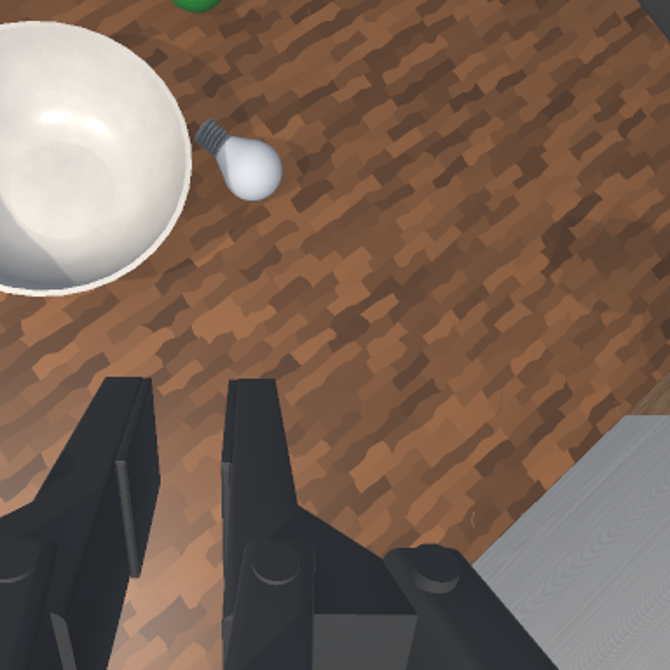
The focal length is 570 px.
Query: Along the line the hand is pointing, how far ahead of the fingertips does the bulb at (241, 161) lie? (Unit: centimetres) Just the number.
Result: 26
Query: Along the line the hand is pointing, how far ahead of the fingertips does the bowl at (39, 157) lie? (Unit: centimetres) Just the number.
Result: 27
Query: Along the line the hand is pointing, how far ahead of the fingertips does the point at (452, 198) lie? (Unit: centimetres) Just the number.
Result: 30
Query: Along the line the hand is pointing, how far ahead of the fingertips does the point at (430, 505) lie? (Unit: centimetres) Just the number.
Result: 18
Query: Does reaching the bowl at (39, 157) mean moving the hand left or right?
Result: left
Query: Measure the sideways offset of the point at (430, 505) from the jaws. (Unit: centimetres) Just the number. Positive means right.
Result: 11
